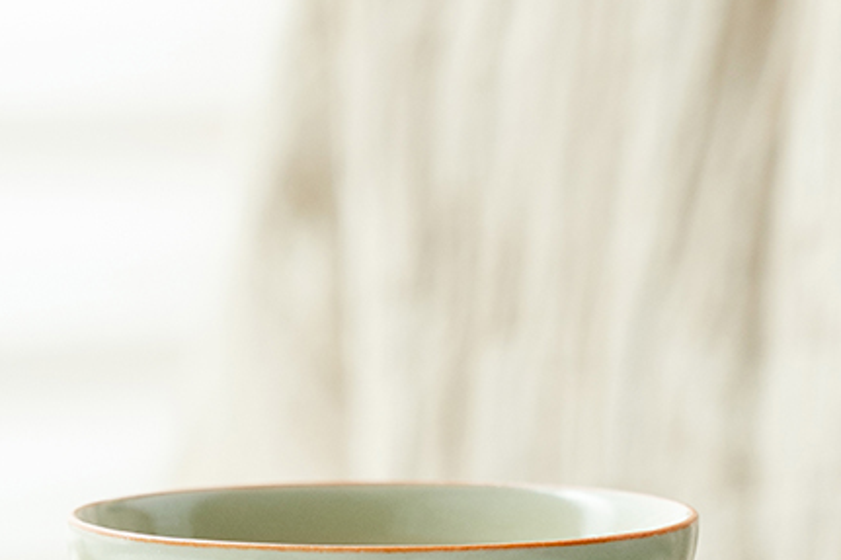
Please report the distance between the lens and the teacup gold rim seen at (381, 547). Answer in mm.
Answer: About 275 millimeters from the camera.
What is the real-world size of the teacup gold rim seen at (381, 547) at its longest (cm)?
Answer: Approximately 7.2 centimeters.
